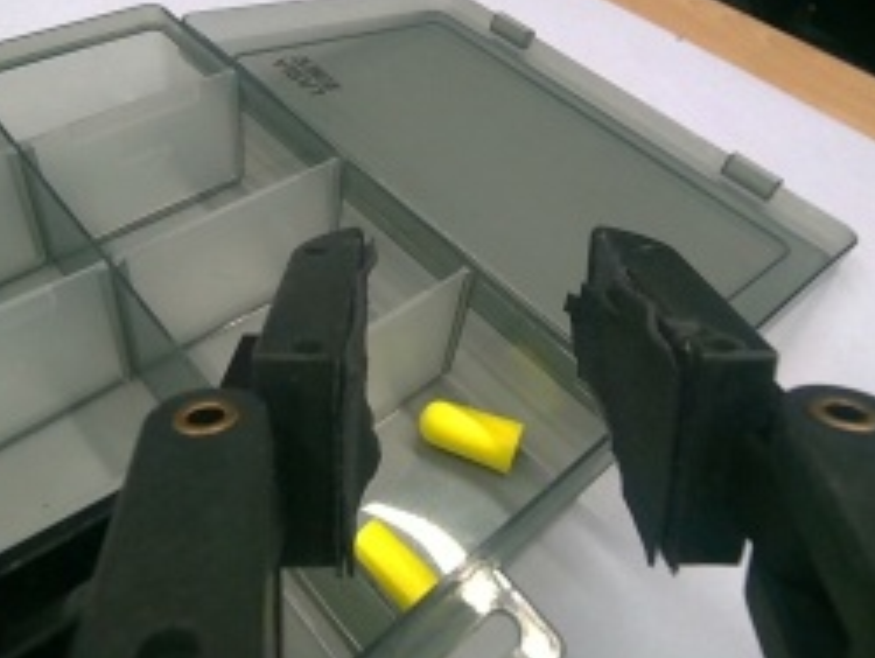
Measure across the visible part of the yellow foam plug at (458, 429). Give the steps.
Real size: about 2.4 cm
Opposite edges: (420, 417), (517, 449)
Size in pixels = sqrt((517 - 420)^2 + (449 - 417)^2) = 102 px
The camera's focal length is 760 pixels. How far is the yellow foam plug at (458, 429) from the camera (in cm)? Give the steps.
Distance from the camera = focal length * real size / size in pixels = 760 * 2.4 / 102 = 17.9 cm
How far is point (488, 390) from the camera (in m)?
0.198
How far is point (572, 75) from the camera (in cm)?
30.8
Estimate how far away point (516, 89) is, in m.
0.303
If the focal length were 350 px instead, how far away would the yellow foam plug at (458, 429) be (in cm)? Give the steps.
Distance from the camera = focal length * real size / size in pixels = 350 * 2.4 / 102 = 8.2 cm
